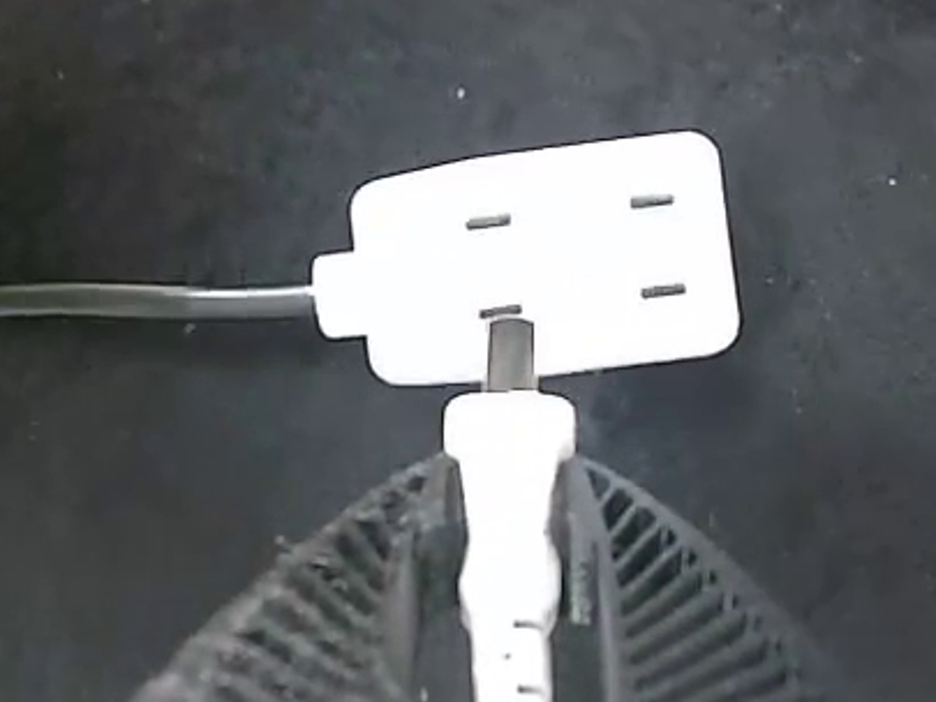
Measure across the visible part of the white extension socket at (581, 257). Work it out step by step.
Actual span ≈ 5.5 cm
Edges: (315, 290), (728, 240)
Span in pixels = √((728 - 315)² + (290 - 240)²) = 416 px
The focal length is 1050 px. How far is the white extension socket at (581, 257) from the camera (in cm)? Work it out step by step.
Distance from the camera = focal length × actual span / span in pixels = 1050 × 5.5 / 416 = 13.9 cm
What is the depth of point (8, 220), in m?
0.157
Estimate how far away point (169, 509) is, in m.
0.159
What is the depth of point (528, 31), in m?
0.154
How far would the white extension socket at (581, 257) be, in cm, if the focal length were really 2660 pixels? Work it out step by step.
Distance from the camera = focal length × actual span / span in pixels = 2660 × 5.5 / 416 = 35.2 cm
